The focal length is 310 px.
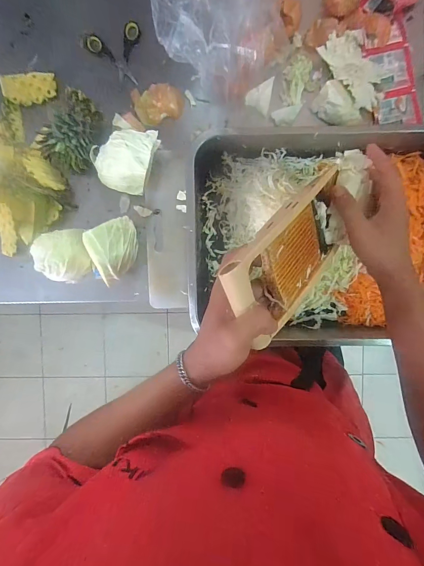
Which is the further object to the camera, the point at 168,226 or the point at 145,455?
the point at 168,226

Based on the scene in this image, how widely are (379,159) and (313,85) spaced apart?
0.257m

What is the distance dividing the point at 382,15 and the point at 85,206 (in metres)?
0.596

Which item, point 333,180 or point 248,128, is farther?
point 248,128

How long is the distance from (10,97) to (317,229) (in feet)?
1.864

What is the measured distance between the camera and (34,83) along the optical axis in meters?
0.539

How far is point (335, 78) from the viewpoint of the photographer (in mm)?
517

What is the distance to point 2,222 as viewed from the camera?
556 millimetres

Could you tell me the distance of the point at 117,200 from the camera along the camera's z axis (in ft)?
1.838

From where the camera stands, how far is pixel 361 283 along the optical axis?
0.529m

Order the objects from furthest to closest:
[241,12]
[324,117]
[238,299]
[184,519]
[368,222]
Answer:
[324,117] → [241,12] → [368,222] → [238,299] → [184,519]

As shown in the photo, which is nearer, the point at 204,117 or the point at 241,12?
the point at 241,12

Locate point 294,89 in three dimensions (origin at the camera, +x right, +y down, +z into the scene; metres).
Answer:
(0.144, -0.340, 0.537)

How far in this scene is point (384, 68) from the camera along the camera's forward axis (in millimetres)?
535

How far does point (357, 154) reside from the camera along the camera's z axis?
1.307 feet

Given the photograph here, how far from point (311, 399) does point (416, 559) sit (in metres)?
0.197

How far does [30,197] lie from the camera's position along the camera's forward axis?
1.742 ft

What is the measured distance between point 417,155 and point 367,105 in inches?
4.76

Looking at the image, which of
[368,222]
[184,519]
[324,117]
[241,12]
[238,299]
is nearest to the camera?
[184,519]

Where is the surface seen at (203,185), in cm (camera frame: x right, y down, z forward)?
(-1.5, -17.0, 53.0)

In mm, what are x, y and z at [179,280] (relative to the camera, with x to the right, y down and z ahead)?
(-63, -5, 596)

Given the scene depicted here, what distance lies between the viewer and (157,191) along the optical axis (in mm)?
557

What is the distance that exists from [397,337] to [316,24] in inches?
21.26
